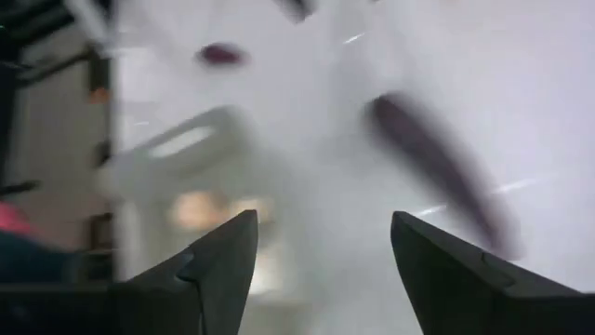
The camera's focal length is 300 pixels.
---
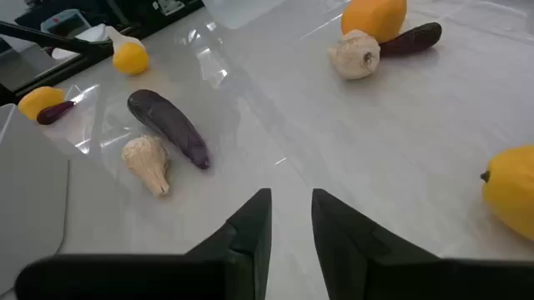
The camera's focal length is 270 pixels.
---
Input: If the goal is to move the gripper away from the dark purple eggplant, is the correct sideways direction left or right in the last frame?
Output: right
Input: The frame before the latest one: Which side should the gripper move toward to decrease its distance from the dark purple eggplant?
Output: right
